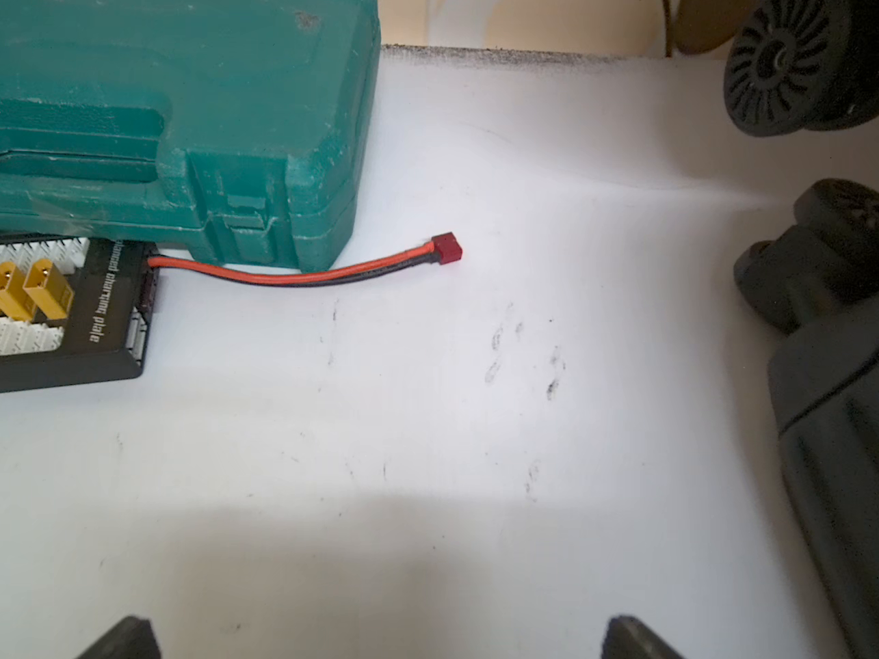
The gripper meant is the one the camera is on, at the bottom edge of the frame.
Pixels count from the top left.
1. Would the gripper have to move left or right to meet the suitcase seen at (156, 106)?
Left.
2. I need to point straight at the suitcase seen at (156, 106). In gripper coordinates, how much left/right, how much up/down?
Left: 9.4 centimetres, then up: 9.7 centimetres.
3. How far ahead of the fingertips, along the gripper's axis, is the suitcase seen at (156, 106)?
About 15.7 centimetres.
